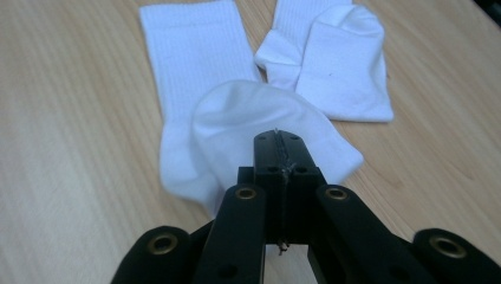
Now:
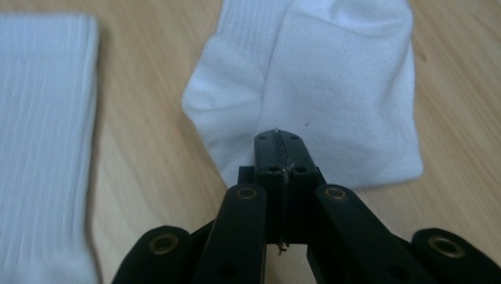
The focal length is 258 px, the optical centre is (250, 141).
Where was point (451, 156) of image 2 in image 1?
[410, 135]
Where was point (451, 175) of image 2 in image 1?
[411, 146]
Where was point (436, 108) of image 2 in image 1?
[398, 105]
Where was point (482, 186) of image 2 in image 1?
[430, 154]
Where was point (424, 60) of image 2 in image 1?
[388, 78]
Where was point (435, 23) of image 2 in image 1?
[393, 57]
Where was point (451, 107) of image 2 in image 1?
[407, 106]
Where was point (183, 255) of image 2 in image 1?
on the gripper
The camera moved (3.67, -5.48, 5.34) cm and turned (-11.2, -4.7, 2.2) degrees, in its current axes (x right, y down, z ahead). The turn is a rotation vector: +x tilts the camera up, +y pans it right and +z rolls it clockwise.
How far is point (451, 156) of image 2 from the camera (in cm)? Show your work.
In image 1: (410, 135)
Lens distortion: small
Corrected for the turn = (410, 135) rotated by (11.2, 4.7, -2.2) degrees = (445, 75)
Disparity in y = 75 - 156 = -81 px
Pixels from centre = 75 - 141 = -66 px
Depth = (focal length * move down - pixels from centre * move ahead) / disparity = (258 * (-5.48) - (-66) * 5.34) / (-81) = (-1413.84 - (-352.44)) / (-81) = -1061.4 / (-81) = 13.1 cm
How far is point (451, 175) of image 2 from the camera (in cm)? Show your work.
In image 1: (411, 146)
Lens distortion: small
Corrected for the turn = (411, 146) rotated by (11.2, 4.7, -2.2) degrees = (445, 87)
Disparity in y = 87 - 175 = -88 px
Pixels from centre = 87 - 141 = -54 px
Depth = (focal length * move down - pixels from centre * move ahead) / disparity = (258 * (-5.48) - (-54) * 5.34) / (-88) = (-1413.84 - (-288.36)) / (-88) = -1125.48 / (-88) = 12.8 cm
